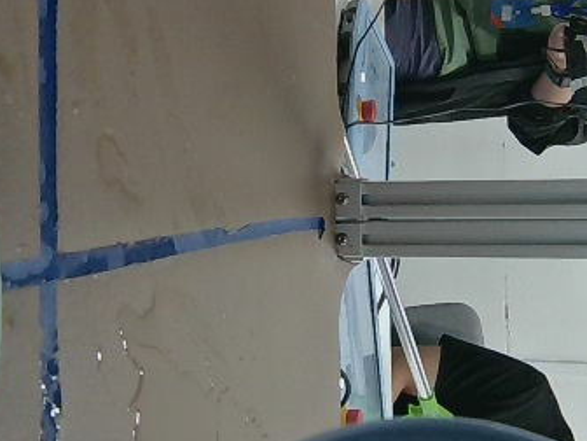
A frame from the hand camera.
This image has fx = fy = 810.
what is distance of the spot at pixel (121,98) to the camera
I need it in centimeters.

35.1 centimeters.

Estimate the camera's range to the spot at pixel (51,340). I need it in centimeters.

30.7 centimeters.

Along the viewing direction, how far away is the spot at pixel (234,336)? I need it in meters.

0.474 meters.

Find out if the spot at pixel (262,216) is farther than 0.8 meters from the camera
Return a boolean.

False

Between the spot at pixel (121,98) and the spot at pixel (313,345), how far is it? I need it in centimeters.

31.9 centimeters.

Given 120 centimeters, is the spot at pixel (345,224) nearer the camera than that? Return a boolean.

True

